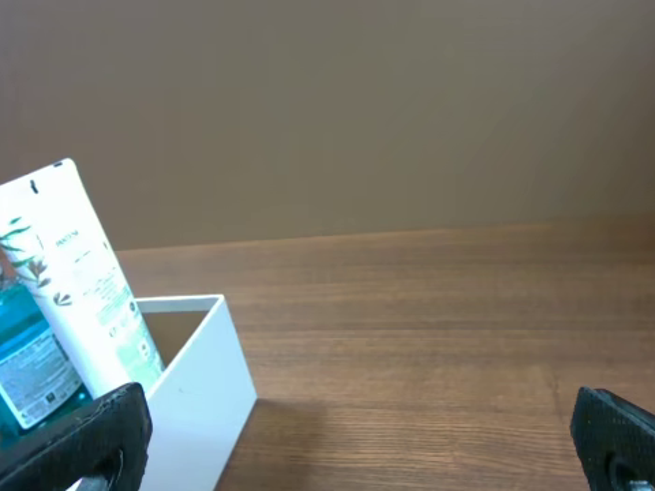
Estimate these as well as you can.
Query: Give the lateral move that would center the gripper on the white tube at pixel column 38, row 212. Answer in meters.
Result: Just about 0.19 m left.
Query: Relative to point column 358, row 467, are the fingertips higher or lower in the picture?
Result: The fingertips are higher in the picture.
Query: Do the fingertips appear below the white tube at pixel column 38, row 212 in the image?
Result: Yes.
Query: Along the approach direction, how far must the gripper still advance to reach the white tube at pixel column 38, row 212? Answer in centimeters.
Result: About 16 cm.
